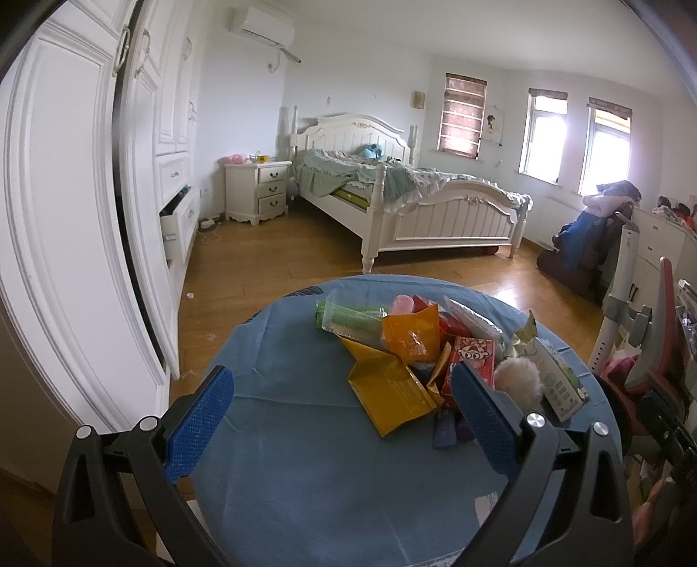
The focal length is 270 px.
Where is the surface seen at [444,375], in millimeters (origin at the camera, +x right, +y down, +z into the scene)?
(100, 83, 240)

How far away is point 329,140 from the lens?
118.85 inches

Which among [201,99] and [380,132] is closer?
[201,99]

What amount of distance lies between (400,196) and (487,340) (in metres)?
1.40

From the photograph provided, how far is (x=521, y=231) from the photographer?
2292 millimetres

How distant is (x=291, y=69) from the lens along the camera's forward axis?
7.786ft

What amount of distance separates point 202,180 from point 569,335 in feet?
10.72

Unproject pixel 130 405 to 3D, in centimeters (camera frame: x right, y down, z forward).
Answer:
(-47.2, 25.4, 41.5)

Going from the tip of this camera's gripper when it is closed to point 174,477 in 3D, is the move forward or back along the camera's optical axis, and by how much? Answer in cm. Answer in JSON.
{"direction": "back", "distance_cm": 7.6}

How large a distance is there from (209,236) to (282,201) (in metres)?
0.91

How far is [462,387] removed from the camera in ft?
0.31

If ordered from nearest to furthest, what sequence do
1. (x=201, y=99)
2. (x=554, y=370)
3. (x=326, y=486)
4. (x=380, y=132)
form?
(x=326, y=486) → (x=554, y=370) → (x=201, y=99) → (x=380, y=132)

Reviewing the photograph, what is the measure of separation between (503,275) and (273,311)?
7.318 ft

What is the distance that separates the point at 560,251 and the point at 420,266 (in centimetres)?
168.0

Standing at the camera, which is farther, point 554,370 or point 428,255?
point 428,255

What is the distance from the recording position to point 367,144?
10.613 ft

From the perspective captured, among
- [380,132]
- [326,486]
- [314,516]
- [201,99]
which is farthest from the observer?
[380,132]

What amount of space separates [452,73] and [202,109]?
3.59m

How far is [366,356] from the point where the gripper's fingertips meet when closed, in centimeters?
13.6

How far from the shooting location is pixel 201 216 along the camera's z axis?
7.389 feet

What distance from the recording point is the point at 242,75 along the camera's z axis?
1.95 meters

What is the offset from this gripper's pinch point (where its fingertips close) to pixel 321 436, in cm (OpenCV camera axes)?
(-1.8, 9.4, 8.3)

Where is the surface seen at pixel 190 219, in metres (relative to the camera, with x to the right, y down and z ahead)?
(-0.790, -0.369, 1.195)

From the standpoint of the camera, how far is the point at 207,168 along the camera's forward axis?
2131mm

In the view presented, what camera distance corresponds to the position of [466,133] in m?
3.29

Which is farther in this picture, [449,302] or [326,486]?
[449,302]

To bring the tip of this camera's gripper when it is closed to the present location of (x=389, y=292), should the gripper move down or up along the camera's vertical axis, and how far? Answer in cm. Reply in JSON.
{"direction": "up", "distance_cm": 3.2}
